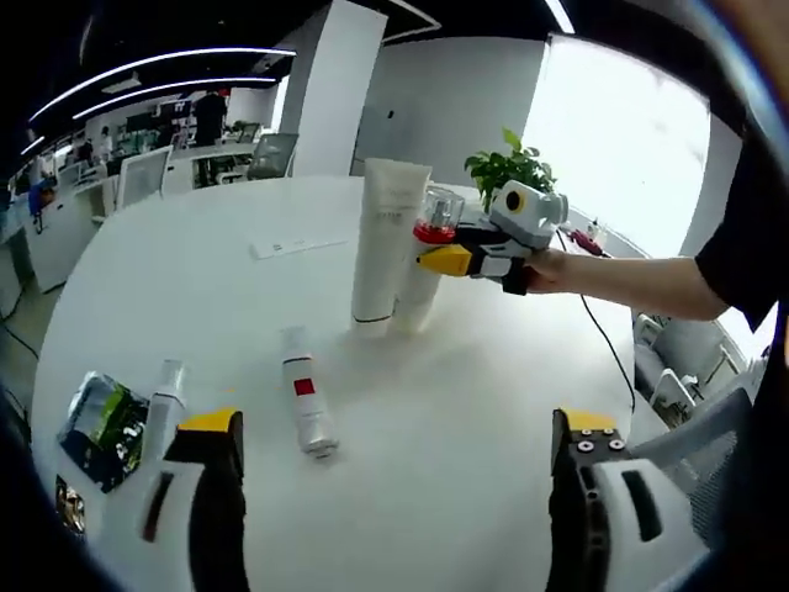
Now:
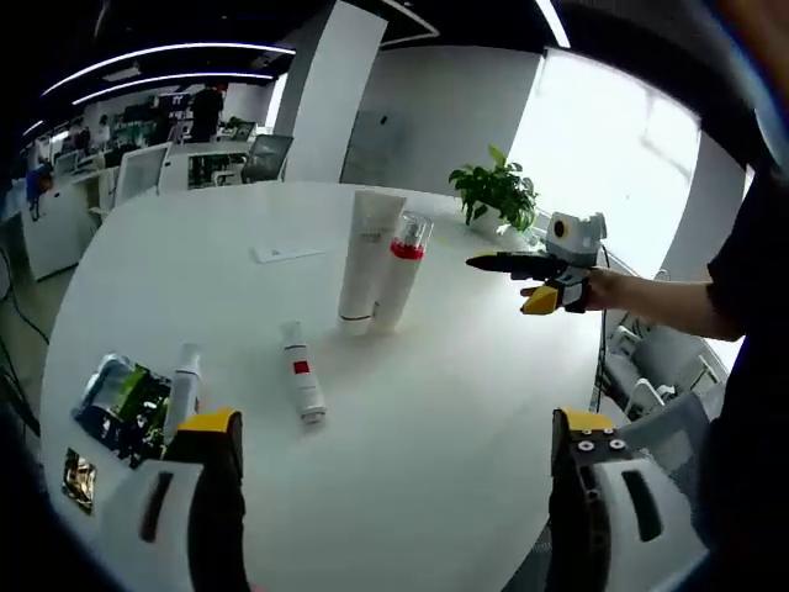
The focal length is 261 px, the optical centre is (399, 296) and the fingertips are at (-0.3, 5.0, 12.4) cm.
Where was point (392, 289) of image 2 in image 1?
[415, 281]
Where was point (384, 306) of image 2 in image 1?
[405, 303]
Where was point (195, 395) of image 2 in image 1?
[175, 423]
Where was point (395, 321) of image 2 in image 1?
[419, 321]
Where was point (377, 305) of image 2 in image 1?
[398, 302]
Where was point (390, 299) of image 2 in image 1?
[413, 293]
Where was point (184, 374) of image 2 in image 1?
[162, 398]
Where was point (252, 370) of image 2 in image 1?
[247, 387]
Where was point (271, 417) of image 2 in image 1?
[269, 448]
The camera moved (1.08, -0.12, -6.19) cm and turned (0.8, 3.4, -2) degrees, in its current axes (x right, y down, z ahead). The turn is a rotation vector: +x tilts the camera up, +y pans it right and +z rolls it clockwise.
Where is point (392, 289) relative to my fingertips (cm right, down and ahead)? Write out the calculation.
In image 1: (415, 281)
Lens distortion: small
Without the rotation = (415, 281) rotated by (-0.8, -3.4, 2) degrees = (400, 285)
Shift in x = 400 - 392 = 8 px, too small to triangulate
Depth by eye: about 32.5 cm
Right of the camera = (x - centre x) * depth / focal length = (392 - 399) * 32.5 / 261 = -0.9 cm
Down from the camera = (y - centre y) * depth / focal length = (289 - 296) * 32.5 / 261 = -0.9 cm
Offset = (right, down, depth) - fingertips = (-0.9, -0.9, 32.5) - (-0.3, 5.0, 12.4) = (-0.6, -5.9, 20.1) cm
Between the fingers? no
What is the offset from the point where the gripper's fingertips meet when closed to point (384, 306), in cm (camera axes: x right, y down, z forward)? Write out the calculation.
In image 1: (405, 303)
Lens distortion: small
Without the rotation = (405, 303) rotated by (-0.8, -3.4, 2) degrees = (389, 307)
Shift in x = 389 - 384 = 5 px, too small to triangulate
Depth by eye: about 33.9 cm
Right of the camera = (x - centre x) * depth / focal length = (384 - 399) * 33.9 / 261 = -1.9 cm
Down from the camera = (y - centre y) * depth / focal length = (306 - 296) * 33.9 / 261 = 1.3 cm
Offset = (right, down, depth) - fingertips = (-1.9, 1.3, 33.9) - (-0.3, 5.0, 12.4) = (-1.6, -3.7, 21.5) cm
Between the fingers? no
